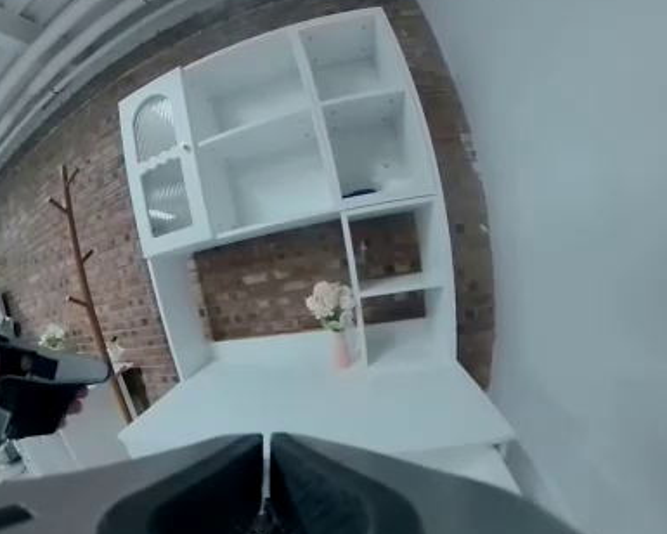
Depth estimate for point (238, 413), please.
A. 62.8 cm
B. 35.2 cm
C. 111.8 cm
A. 62.8 cm

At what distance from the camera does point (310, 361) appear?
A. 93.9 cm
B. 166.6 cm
A. 93.9 cm

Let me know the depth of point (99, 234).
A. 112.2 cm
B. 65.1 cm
A. 112.2 cm

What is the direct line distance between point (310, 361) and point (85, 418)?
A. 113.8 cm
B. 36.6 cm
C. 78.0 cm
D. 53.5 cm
A. 113.8 cm

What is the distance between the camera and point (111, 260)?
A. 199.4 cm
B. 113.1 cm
B. 113.1 cm

